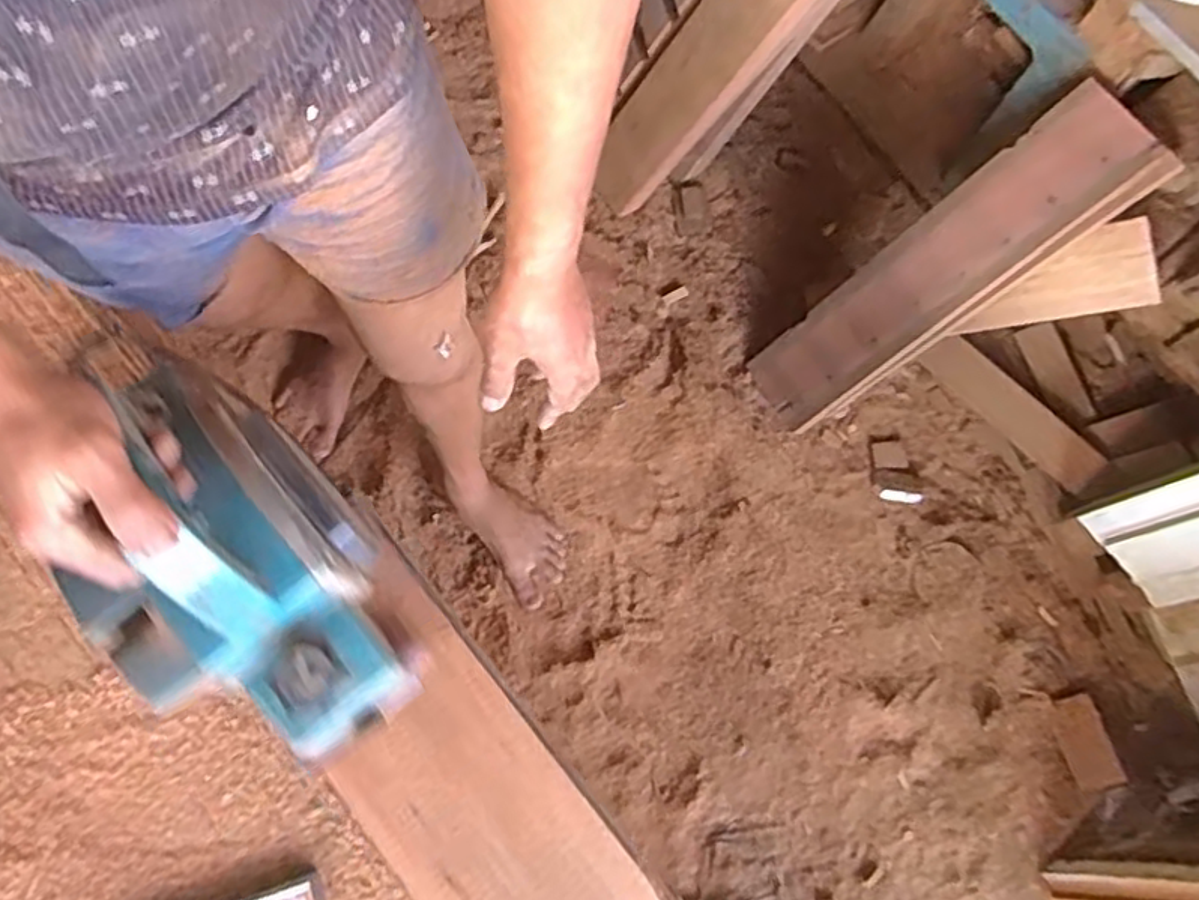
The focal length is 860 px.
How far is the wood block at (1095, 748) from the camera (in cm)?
116.8
